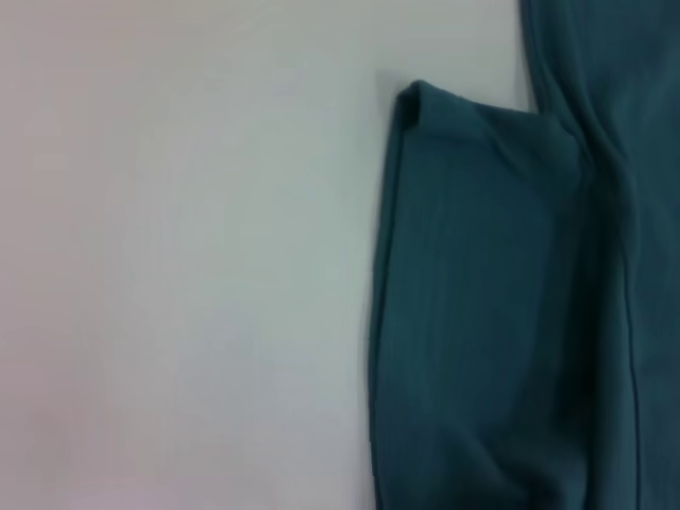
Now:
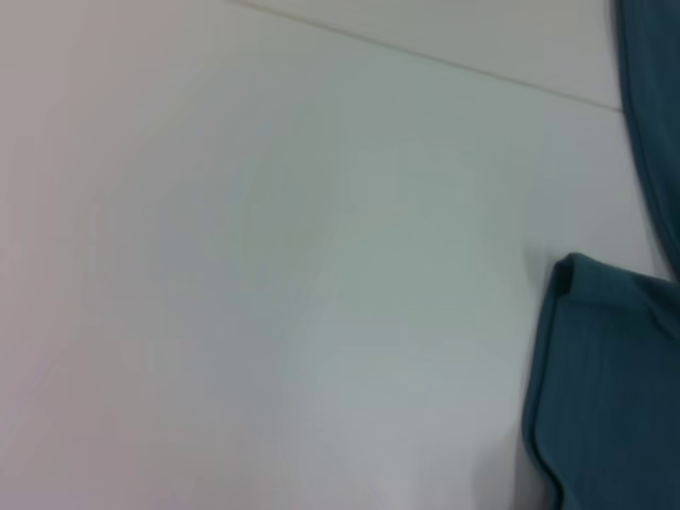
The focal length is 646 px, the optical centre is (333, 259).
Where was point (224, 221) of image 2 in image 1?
out of view
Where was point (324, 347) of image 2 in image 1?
[137, 92]
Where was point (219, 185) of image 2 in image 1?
out of view
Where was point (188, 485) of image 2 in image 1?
out of view
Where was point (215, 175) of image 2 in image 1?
out of view
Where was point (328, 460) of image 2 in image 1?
[125, 214]
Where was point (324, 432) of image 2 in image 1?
[124, 184]
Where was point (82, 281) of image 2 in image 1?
out of view
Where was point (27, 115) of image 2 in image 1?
out of view
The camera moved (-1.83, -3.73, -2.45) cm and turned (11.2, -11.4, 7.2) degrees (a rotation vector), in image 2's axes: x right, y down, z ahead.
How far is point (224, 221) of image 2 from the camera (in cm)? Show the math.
In image 1: out of view, so can't triangulate
Estimated depth ≈ 25.0 cm
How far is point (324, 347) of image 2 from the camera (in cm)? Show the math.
In image 1: (137, 92)
Lens distortion: small
Without the rotation = (137, 92) rotated by (-11.2, 11.4, -7.2) degrees = (264, 242)
Shift in y = 242 − 347 = -105 px
Pixels from centre = 242 − 259 = -17 px
Depth = (focal length × move down − pixels from centre × move ahead) / shift = (646 × (-3.73) − (-17) × (-2.45)) / (-105) = (-2409.58 − 41.65) / (-105) = -2451.23 / (-105) = 23.3 cm
